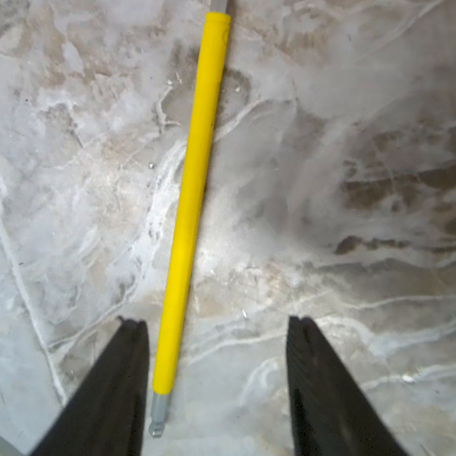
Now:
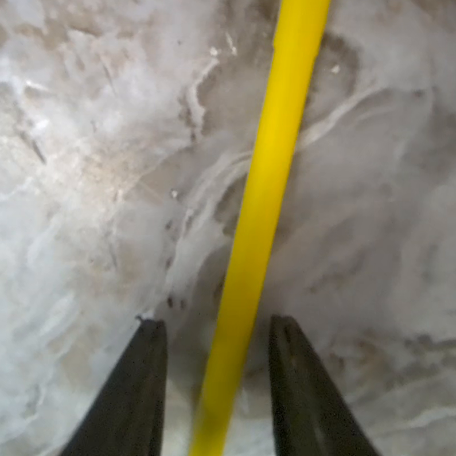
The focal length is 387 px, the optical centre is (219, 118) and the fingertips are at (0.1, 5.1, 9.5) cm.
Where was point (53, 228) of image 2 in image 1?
[86, 186]
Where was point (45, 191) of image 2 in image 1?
[82, 164]
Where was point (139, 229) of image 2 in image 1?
[132, 187]
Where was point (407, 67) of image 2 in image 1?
[279, 86]
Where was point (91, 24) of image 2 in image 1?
[106, 70]
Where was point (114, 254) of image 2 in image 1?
[118, 203]
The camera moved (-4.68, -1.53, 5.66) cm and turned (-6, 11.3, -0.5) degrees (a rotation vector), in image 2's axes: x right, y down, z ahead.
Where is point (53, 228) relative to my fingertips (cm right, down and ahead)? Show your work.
Match in image 1: (86, 186)
Lens distortion: small
With the camera's turn undone = (86, 186) rotated by (6, -11.3, 0.5) degrees = (-5, 148)
Disparity in y = 148 - 228 = -80 px
Pixels from centre = 148 - 118 = 30 px
Depth = (focal length * move down - pixels from centre * move ahead) / disparity = (387 * (-1.53) - 30 * 5.66) / (-80) = (-592.11 - 169.8) / (-80) = -761.91 / (-80) = 9.5 cm
Right of the camera: about -4.1 cm
Down from the camera: about 2.5 cm
From the fingertips = (right, down, depth) - fingertips = (-4.1, 2.5, 9.5) - (0.1, 5.1, 9.5) = (-4.2, -2.6, 0.0) cm
Between the fingers? no
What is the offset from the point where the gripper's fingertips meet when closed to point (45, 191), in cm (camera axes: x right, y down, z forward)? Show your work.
Match in image 1: (82, 164)
Lens distortion: small
With the camera's turn undone = (82, 164) rotated by (6, -11.3, 0.5) degrees = (-11, 124)
Disparity in y = 124 - 191 = -67 px
Pixels from centre = 124 - 118 = 6 px
Depth = (focal length * move down - pixels from centre * move ahead) / disparity = (387 * (-1.53) - 6 * 5.66) / (-67) = (-592.11 - 33.96) / (-67) = -626.07 / (-67) = 9.3 cm
Right of the camera: about -4.2 cm
Down from the camera: about 1.6 cm
From the fingertips = (right, down, depth) - fingertips = (-4.2, 1.6, 9.3) - (0.1, 5.1, 9.5) = (-4.3, -3.5, -0.2) cm
Between the fingers? no
